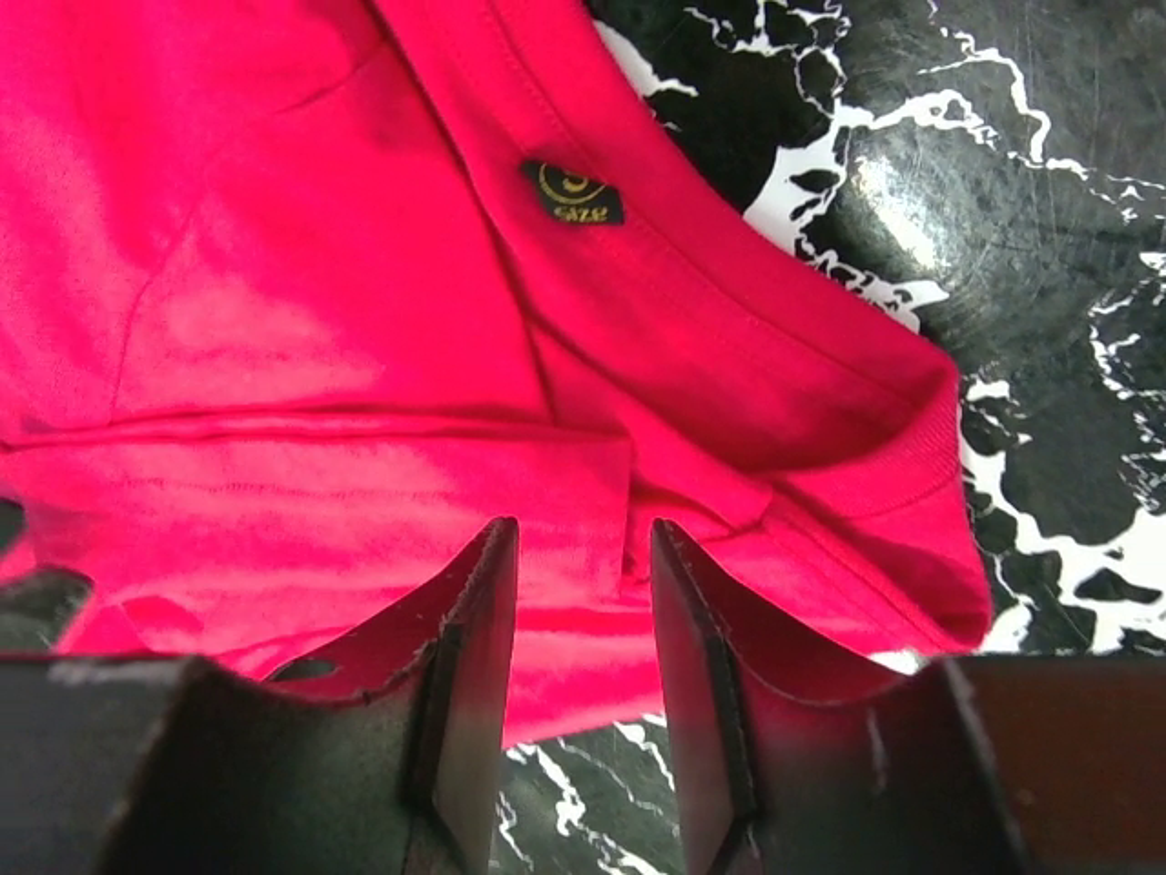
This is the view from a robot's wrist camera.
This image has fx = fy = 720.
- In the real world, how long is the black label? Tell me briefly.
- close to 1.8 centimetres
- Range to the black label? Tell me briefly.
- I'd estimate 13.2 centimetres.
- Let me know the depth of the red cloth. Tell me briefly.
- It's roughly 16.1 centimetres from the lens.
